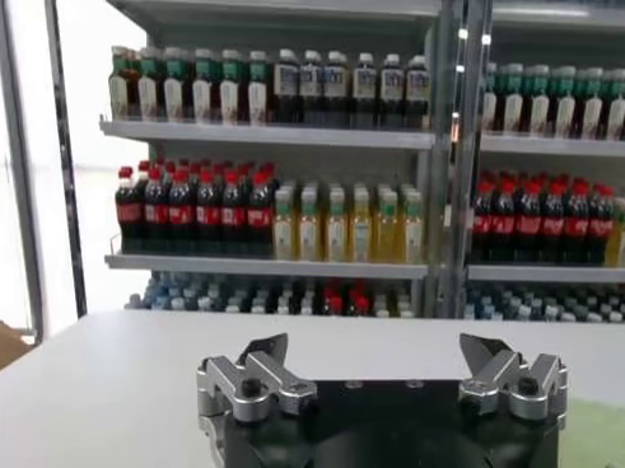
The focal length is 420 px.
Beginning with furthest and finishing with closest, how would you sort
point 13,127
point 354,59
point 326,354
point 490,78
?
point 13,127 → point 354,59 → point 490,78 → point 326,354

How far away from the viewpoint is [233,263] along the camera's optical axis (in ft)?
3.862

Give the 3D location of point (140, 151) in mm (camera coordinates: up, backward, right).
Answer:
(299, -1597, -622)

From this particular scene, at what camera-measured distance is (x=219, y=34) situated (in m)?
1.423

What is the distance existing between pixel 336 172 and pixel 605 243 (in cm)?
86.5

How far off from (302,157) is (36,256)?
4.303 feet

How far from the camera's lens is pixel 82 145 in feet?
5.899

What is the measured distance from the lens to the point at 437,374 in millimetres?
487

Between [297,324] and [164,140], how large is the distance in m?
1.113

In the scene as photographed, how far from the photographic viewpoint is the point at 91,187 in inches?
72.11

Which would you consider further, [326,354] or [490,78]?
[490,78]

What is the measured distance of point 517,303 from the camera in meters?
1.216

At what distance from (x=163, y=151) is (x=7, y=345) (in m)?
1.145

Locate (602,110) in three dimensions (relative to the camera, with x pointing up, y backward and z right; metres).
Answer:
(0.348, -1.105, 0.813)

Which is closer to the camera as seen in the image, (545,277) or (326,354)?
(326,354)

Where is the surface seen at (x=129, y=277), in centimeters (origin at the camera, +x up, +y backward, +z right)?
(-19.0, -187.4, -78.1)

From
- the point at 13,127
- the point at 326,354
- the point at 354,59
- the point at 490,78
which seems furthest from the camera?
the point at 13,127

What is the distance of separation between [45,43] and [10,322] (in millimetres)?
1242

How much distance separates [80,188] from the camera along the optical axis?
1839 millimetres

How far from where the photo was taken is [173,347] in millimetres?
549

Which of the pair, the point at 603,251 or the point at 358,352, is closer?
the point at 358,352

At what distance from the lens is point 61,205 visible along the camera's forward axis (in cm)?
189.5

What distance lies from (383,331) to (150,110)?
0.916 m
